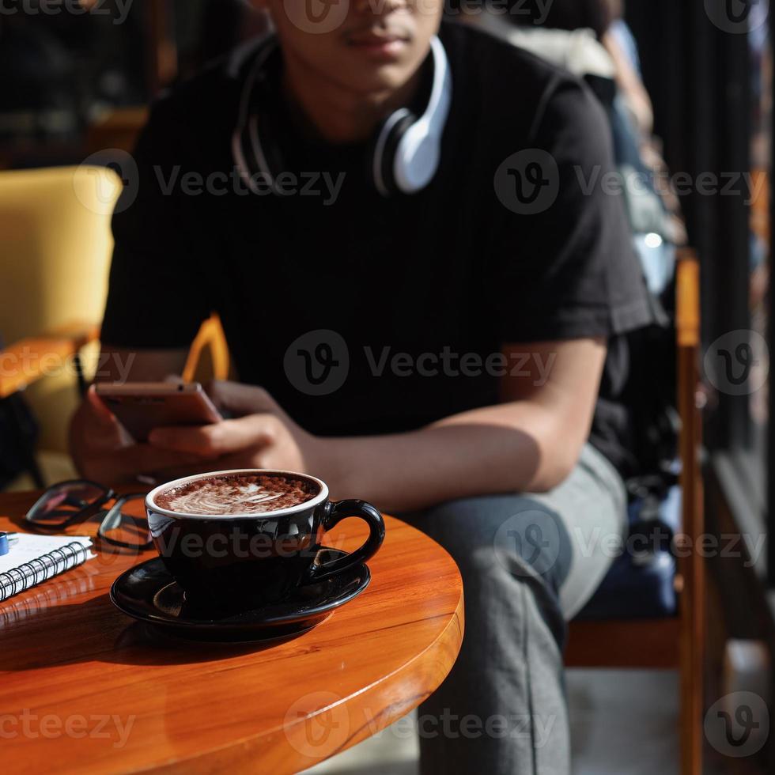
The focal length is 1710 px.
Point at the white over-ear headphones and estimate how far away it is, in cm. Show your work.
Pixel: (388, 149)
Endpoints: (235, 126), (442, 135)
Apparent span = √((442 - 235)² + (135 - 126)²) = 207 px
Physical span ≈ 18.8 cm
Depth = focal length · physical span / apparent span = 1710 · 18.8 / 207 = 155.3 cm
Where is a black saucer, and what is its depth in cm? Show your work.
Pixel: (254, 624)
Endpoints: (116, 606), (365, 587)
Apparent span = √((365 - 116)² + (606 - 587)²) = 250 px
Physical span ≈ 14.4 cm
Depth = focal length · physical span / apparent span = 1710 · 14.4 / 250 = 98.5 cm
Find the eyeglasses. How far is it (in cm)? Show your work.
Pixel: (89, 507)
Endpoints: (34, 503), (148, 522)
Apparent span = √((148 - 34)² + (522 - 503)²) = 116 px
Physical span ≈ 8.1 cm
Depth = focal length · physical span / apparent span = 1710 · 8.1 / 116 = 119.4 cm
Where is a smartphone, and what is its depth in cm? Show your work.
Pixel: (157, 406)
Endpoints: (96, 396), (220, 413)
Apparent span = √((220 - 96)² + (413 - 396)²) = 125 px
Physical span ≈ 8.9 cm
Depth = focal length · physical span / apparent span = 1710 · 8.9 / 125 = 121.8 cm
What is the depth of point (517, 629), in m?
1.272
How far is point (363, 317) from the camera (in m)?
1.595
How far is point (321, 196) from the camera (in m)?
1.593
